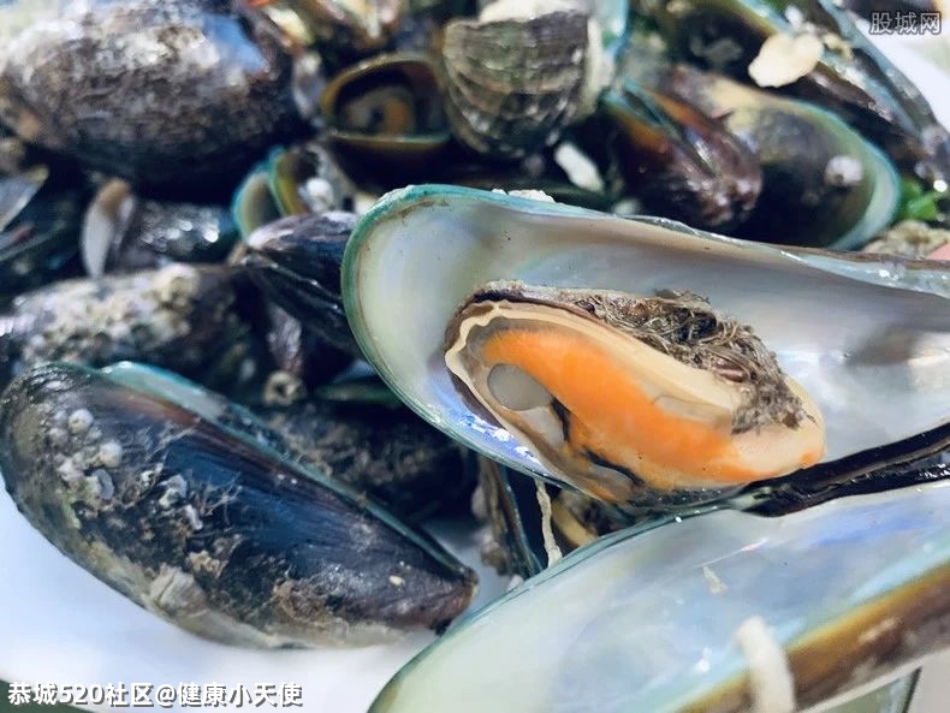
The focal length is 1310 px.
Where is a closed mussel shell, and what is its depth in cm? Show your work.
Position in the image: (514, 81)
Opposite edges: (455, 134), (586, 16)
Span in pixels = √((586 − 455)² + (134 − 16)²) = 176 px
Real span ≈ 2.8 cm
Depth = focal length × real span ÷ span in pixels = 1310 × 2.8 ÷ 176 = 20.8 cm
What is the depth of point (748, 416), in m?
0.16
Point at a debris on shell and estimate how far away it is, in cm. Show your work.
Position in the image: (785, 59)
Opposite edges: (749, 76), (821, 42)
Span in pixels = √((821 − 749)² + (76 − 42)²) = 80 px
Real span ≈ 1.4 cm
Depth = focal length × real span ÷ span in pixels = 1310 × 1.4 ÷ 80 = 22.9 cm
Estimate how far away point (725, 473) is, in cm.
16.3
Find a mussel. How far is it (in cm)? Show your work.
Position in the image: (633, 387)
Opposite edges: (445, 340), (824, 441)
Span in pixels = √((824 − 445)² + (441 − 340)²) = 392 px
Real span ≈ 4.9 cm
Depth = focal length × real span ÷ span in pixels = 1310 × 4.9 ÷ 392 = 16.4 cm
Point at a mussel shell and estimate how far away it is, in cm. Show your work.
Position in the image: (797, 164)
Opposite edges: (680, 65), (882, 229)
Span in pixels = √((882 − 680)² + (229 − 65)²) = 260 px
Real span ≈ 4.4 cm
Depth = focal length × real span ÷ span in pixels = 1310 × 4.4 ÷ 260 = 22.2 cm
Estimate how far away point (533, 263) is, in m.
0.17
